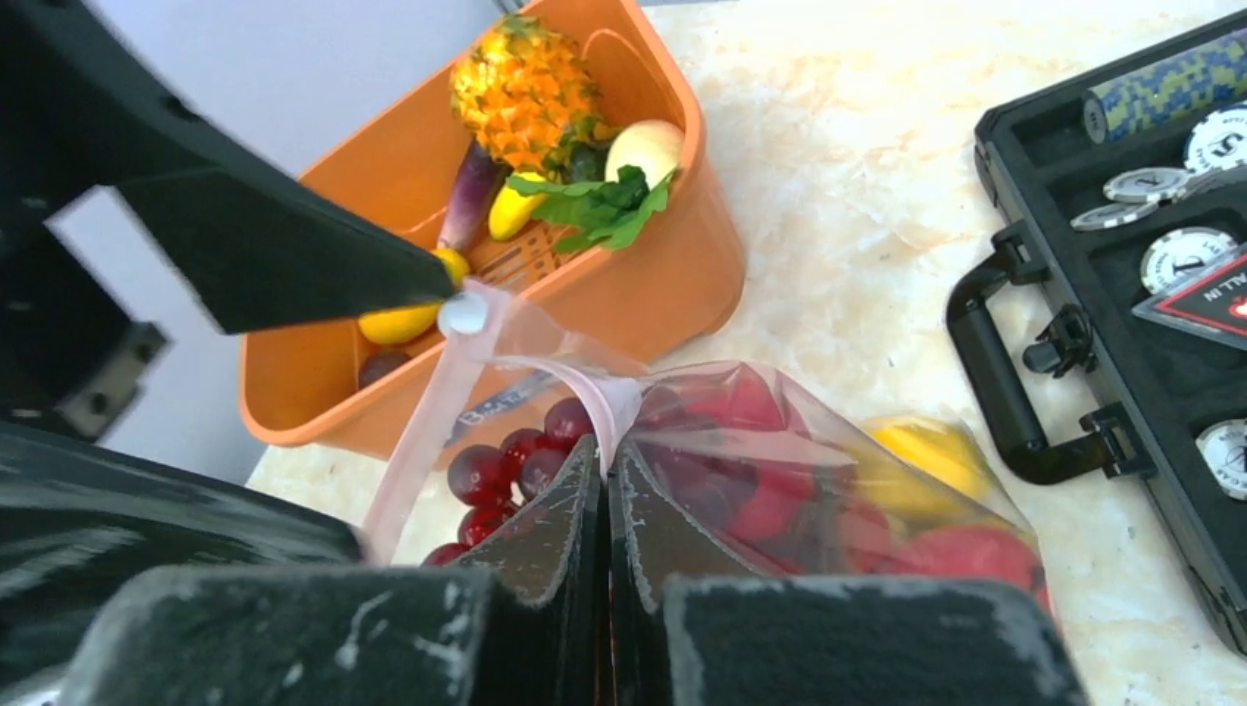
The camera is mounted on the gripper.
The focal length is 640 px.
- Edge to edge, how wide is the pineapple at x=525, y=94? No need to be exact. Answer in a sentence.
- The pineapple at x=525, y=94 measures 10 cm across.
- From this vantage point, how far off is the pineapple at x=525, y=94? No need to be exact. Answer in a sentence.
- Relative to the camera, the pineapple at x=525, y=94 sits at a depth of 44 cm.
